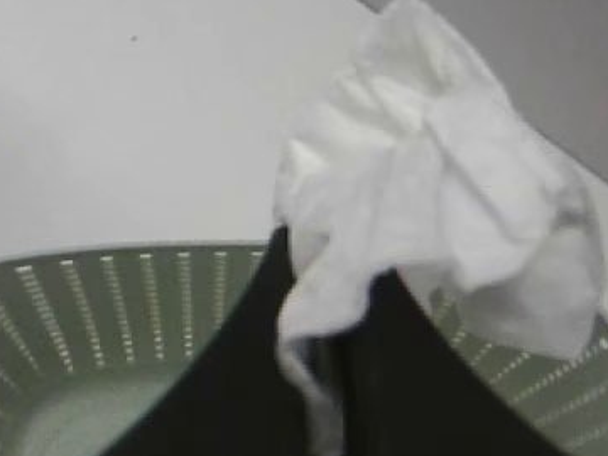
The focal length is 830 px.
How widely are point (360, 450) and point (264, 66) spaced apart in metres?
0.321

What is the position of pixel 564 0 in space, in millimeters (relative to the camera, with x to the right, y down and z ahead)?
(104, -90, 319)

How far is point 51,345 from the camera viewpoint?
0.902 feet

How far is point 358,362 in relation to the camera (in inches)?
3.41

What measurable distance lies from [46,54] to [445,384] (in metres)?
0.331

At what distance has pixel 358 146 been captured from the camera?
125mm

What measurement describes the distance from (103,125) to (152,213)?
48 mm

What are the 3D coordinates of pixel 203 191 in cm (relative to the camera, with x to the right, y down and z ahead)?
(-4.2, -1.5, 34.8)

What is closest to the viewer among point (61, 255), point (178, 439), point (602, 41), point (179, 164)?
point (178, 439)

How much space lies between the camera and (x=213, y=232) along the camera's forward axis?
1.116 ft

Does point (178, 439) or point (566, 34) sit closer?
point (178, 439)

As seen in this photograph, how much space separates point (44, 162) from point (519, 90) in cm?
21.1

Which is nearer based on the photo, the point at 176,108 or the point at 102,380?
the point at 102,380

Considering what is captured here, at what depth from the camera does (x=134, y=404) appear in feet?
0.982

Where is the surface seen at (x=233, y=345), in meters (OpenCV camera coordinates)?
(-0.007, 0.012, 0.090)

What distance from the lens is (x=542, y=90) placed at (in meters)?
0.363

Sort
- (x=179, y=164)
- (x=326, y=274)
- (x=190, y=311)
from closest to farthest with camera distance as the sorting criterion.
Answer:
(x=326, y=274) → (x=190, y=311) → (x=179, y=164)

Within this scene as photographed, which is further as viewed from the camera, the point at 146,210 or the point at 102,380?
the point at 146,210

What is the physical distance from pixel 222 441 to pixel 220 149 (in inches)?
11.44

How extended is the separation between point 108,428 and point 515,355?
0.139 m

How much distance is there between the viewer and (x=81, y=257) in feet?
0.773

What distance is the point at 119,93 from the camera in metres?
0.366

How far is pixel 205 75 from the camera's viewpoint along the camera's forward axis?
0.374 metres
